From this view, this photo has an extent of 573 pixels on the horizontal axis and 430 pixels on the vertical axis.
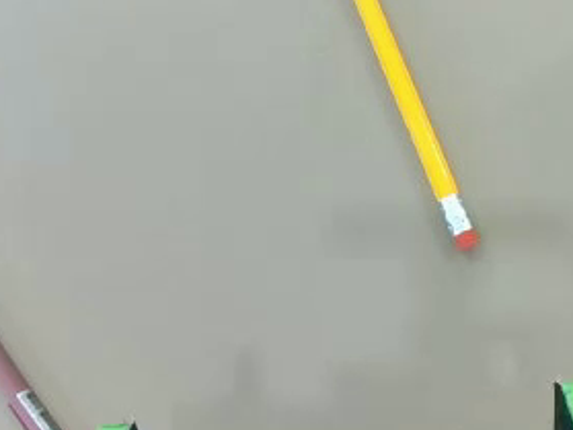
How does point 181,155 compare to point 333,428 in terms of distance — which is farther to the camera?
point 181,155

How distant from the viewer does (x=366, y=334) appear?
25.0cm

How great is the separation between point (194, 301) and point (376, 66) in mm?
106

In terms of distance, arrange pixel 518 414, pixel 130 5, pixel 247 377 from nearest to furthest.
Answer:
1. pixel 518 414
2. pixel 247 377
3. pixel 130 5

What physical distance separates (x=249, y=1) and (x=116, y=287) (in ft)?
0.39

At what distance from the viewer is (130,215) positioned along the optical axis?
0.899 ft

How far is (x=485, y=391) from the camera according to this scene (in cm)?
23.9

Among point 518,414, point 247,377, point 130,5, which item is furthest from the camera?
point 130,5

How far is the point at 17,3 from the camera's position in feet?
0.97

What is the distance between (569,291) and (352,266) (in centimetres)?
7.5

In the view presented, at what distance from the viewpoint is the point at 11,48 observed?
29.4cm

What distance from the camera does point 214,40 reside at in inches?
10.74

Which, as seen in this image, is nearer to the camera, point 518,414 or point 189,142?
point 518,414

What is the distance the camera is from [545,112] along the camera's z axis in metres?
0.24

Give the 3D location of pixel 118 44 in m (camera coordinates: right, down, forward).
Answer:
(-0.066, -0.066, 0.282)

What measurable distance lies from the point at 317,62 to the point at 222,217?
6.5 cm

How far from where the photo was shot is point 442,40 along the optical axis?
0.830ft

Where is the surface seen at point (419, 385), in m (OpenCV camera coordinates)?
(0.045, 0.058, 0.245)

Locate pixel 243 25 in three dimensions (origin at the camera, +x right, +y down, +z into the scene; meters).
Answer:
(-0.016, -0.070, 0.271)

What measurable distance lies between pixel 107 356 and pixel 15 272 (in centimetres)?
5.2

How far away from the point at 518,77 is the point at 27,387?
0.718 ft

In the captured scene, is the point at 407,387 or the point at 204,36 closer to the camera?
the point at 407,387

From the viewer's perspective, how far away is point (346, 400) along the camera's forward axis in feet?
0.82
